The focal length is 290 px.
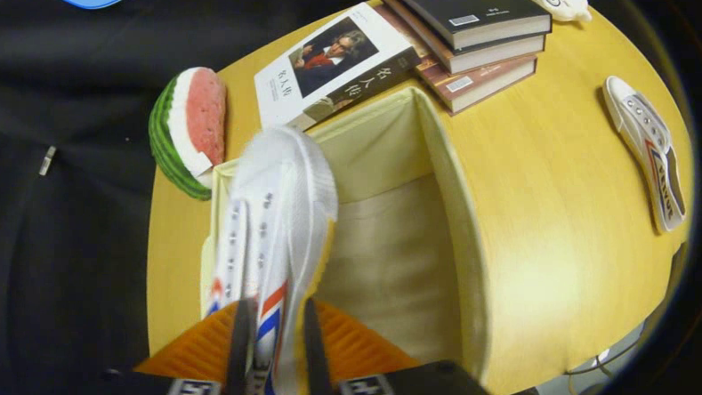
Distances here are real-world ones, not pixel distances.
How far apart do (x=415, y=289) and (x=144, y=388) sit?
30.2 centimetres

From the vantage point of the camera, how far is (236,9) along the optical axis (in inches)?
20.20

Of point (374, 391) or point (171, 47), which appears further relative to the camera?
point (171, 47)

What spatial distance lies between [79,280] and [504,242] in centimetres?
99.8

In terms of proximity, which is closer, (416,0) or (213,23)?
(416,0)

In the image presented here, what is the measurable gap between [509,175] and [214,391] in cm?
36.6

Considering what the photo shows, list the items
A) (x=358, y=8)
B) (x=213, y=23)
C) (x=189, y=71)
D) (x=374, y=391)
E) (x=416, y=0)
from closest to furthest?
(x=374, y=391)
(x=416, y=0)
(x=358, y=8)
(x=189, y=71)
(x=213, y=23)

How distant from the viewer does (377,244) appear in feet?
1.157

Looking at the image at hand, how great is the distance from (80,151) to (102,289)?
1.704ft

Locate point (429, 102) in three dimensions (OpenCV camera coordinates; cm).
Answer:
(5.7, -7.3, 18.9)

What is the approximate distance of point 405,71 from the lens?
0.365 m

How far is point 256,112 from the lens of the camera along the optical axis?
505 millimetres

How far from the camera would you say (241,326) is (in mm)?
109

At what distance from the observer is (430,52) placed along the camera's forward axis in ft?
1.164

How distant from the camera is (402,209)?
1.159ft

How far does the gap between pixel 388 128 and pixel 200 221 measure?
0.428 m

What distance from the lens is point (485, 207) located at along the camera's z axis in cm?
32.3

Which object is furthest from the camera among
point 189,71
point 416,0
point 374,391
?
point 189,71

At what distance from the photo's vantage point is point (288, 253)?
0.133 meters

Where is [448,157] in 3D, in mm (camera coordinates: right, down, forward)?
(67, -30, 189)

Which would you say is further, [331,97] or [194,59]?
[194,59]

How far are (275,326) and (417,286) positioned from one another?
0.230 metres

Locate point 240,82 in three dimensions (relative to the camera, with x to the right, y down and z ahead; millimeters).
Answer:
(-232, -296, 567)
